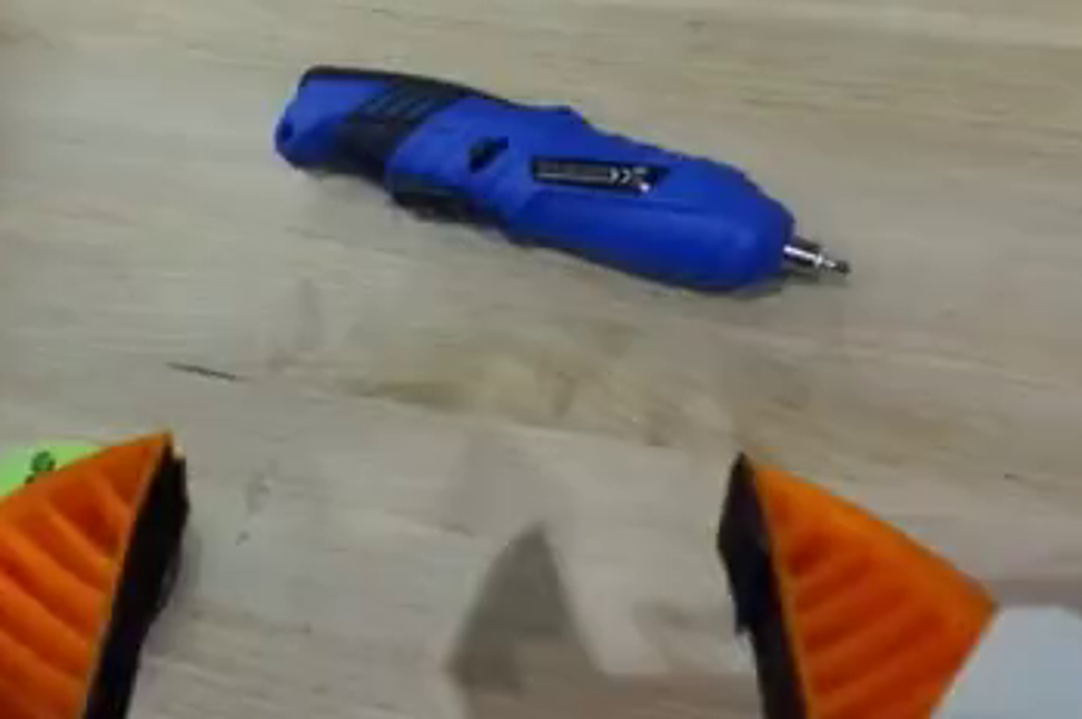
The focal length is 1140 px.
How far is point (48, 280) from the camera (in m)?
0.49
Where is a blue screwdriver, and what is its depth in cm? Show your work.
Position in the image: (500, 162)
Endpoints: (290, 104), (845, 260)
Apparent size = √((845 − 290)² + (260 − 104)²) = 577 px
True size ≈ 22.5 cm
Distance = focal length × true size / apparent size = 1140 × 22.5 / 577 = 44.5 cm
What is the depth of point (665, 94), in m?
0.47
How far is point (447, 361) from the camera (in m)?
0.46
